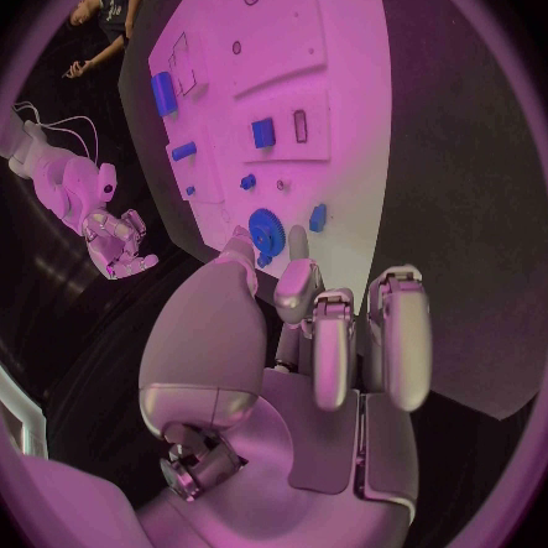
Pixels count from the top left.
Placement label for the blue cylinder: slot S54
Q1. How far back from the lens is point 245,116? A rough figure will do. Write numbers in words.
A1. One hundred fifty-five millimetres.

Q2. Can you tell me which is farther away, the board at 342,114 or point 379,213?
A2. Point 379,213.

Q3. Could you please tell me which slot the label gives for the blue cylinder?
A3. The label gives slot S54 for the blue cylinder.

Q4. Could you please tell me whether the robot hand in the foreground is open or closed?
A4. The hand is open, with its thumb and fingers apart.

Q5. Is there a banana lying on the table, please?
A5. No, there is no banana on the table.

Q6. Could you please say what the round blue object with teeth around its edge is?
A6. A blue gear.

